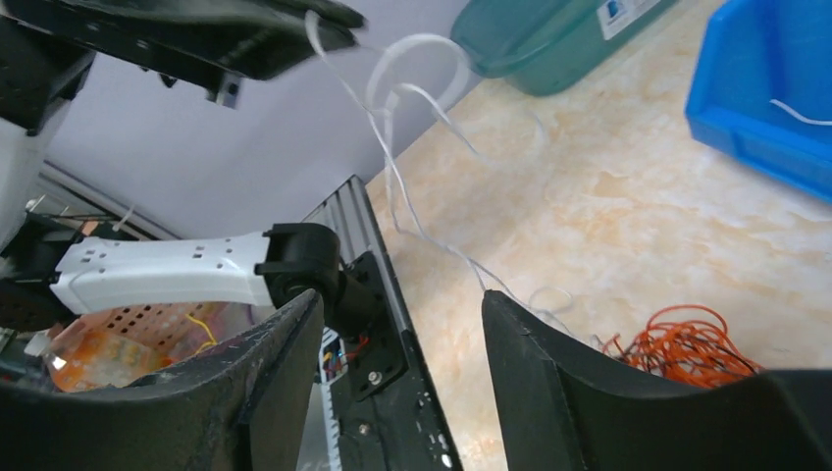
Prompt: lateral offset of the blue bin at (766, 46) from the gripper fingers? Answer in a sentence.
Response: The lateral offset of the blue bin at (766, 46) from the gripper fingertips is 0.253 m to the right.

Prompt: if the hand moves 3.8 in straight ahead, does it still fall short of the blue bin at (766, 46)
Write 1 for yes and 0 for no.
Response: 1

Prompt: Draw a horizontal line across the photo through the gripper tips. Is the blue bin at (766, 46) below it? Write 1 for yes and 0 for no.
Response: 0.

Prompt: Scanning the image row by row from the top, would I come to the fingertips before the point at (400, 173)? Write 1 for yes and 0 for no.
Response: 0.

